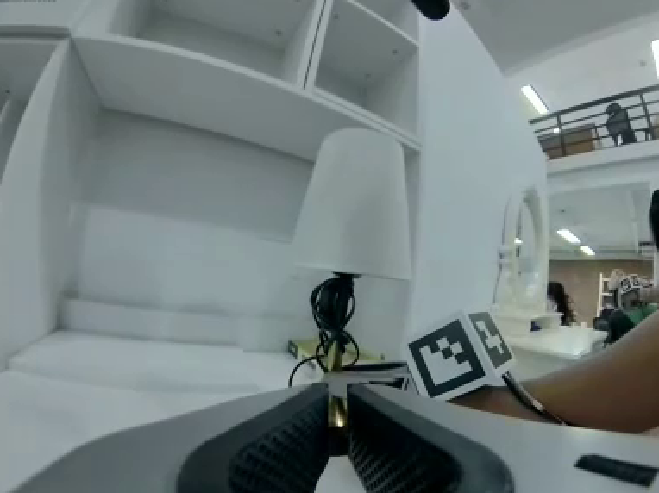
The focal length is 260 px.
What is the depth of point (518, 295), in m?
1.202
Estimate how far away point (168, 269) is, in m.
0.504
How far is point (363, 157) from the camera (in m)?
0.276
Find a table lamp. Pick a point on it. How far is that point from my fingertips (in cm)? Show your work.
Where the fingertips would meet: pixel (358, 377), depth ≈ 11.0 cm
Table lamp: pixel (352, 221), depth ≈ 25.9 cm
Ahead = object depth - fingertip depth = 25.9 - 11.0 = 14.9 cm
Right of the fingertips ≈ 0.4 cm
Down from the fingertips ≈ -9.0 cm
Distance = √(ahead² + right² + down²) = √(14.9² + 0.4² + (-9.0)²) = 17.4 cm
